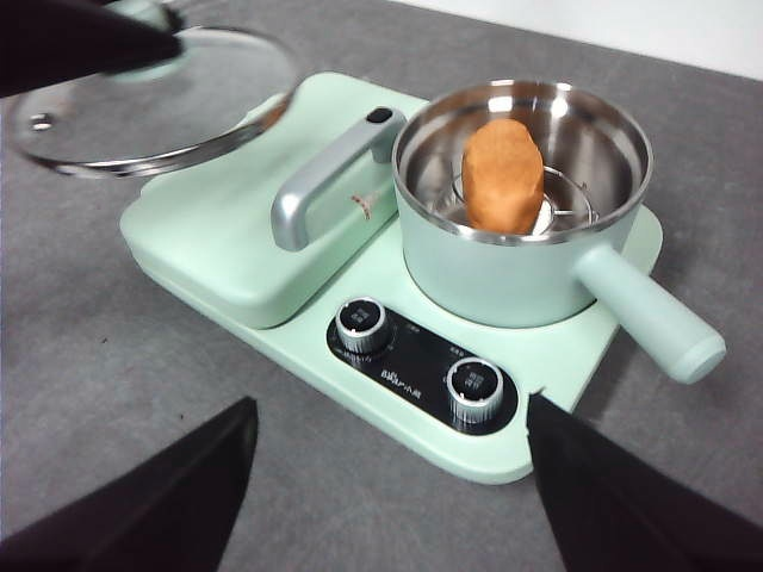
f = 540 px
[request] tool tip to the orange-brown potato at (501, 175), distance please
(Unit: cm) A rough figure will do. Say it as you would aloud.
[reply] twenty-four centimetres
